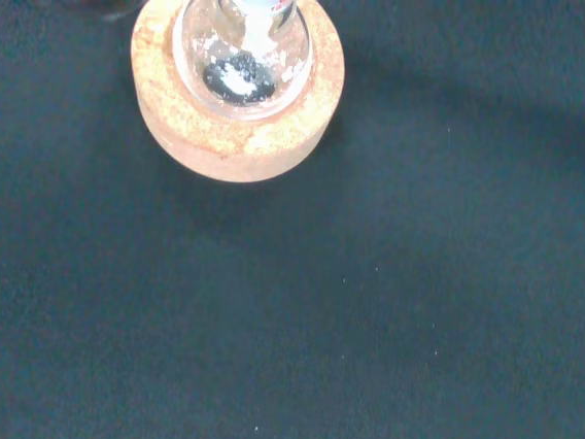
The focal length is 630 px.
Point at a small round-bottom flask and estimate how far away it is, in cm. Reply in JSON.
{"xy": [243, 52], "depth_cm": 21.3}
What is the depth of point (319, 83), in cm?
23.6
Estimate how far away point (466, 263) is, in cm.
26.6
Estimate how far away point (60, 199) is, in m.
0.237
